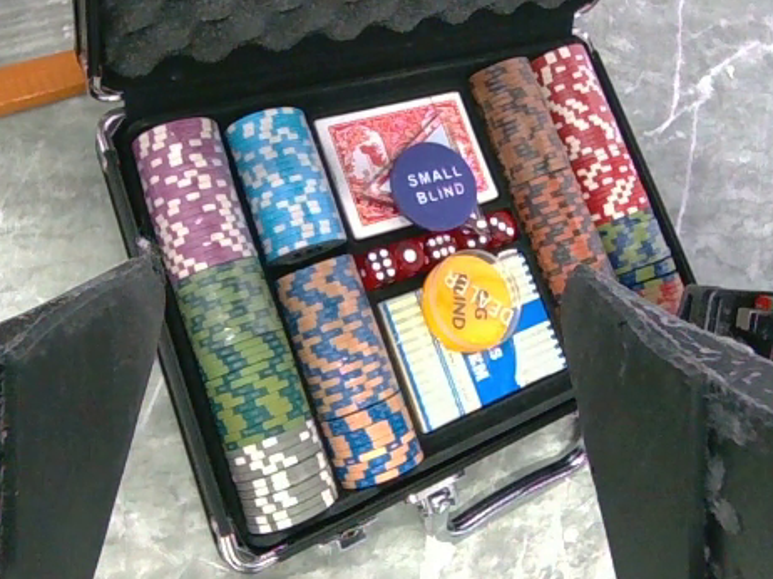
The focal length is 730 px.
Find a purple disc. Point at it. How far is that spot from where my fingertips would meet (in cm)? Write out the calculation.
Where the fingertips would meet: pixel (358, 273), depth: about 14.9 cm
Purple disc: pixel (432, 174), depth: about 37.4 cm
Forward = object depth - fingertip depth = 37.4 - 14.9 = 22.5 cm
Right of the fingertips: about 2.9 cm
Down from the fingertips: about -2.4 cm
Straight-line distance = sqrt(forward^2 + right^2 + down^2) = sqrt(22.5^2 + 2.9^2 + (-2.4)^2) = 22.8 cm
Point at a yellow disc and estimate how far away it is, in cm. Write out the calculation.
Pixel: (470, 300)
Edges: (440, 264), (496, 345)
Size in pixels = sqrt((496 - 440)^2 + (345 - 264)^2) = 98 px
Real size: about 4.9 cm
Distance = focal length * real size / size in pixels = 730 * 4.9 / 98 = 36.5 cm
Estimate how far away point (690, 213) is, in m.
0.490
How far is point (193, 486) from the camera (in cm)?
32.1
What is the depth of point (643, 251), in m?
0.403
